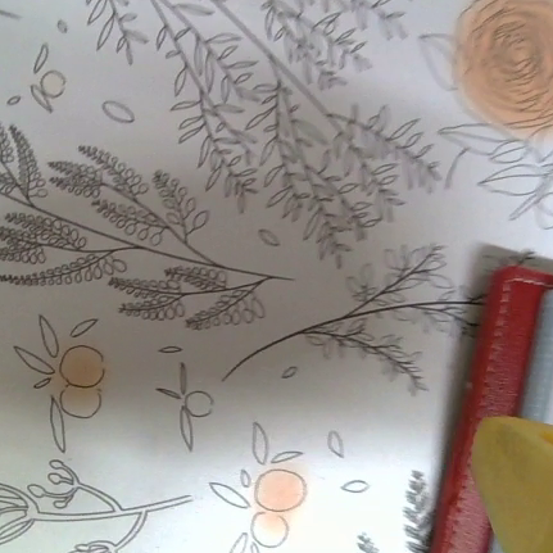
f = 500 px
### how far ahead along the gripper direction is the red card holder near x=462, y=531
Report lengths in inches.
roughly 0.6 inches

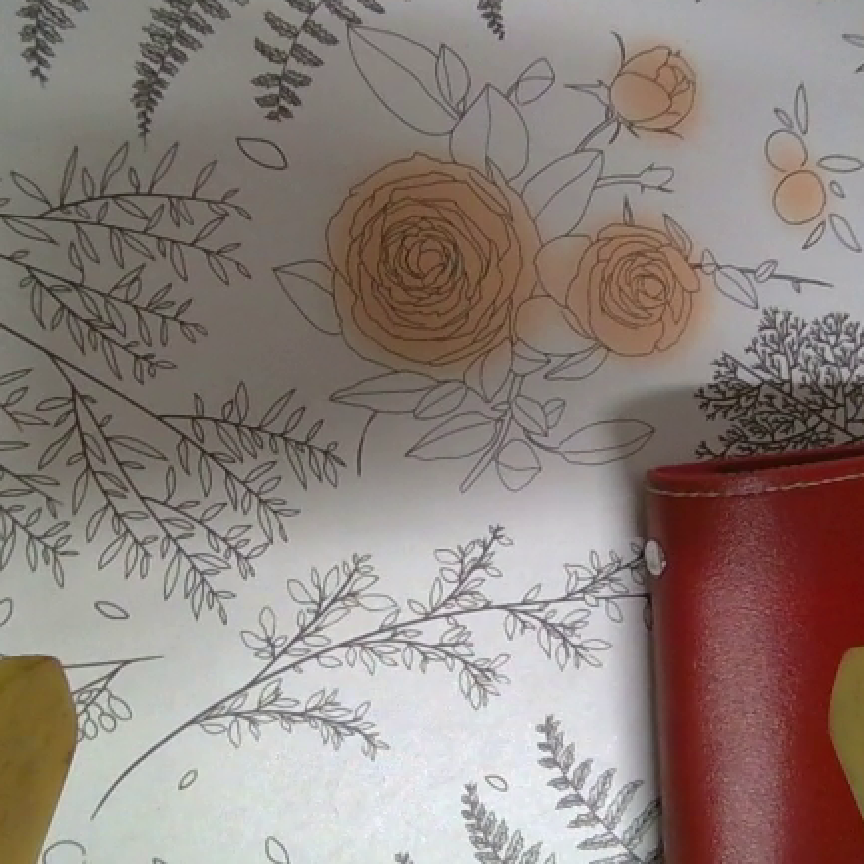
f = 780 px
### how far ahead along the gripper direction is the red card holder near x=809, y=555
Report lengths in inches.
roughly 1.8 inches

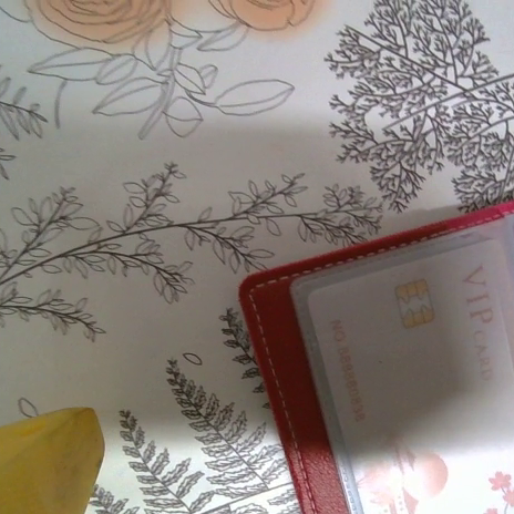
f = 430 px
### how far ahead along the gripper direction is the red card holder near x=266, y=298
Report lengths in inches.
roughly 1.1 inches

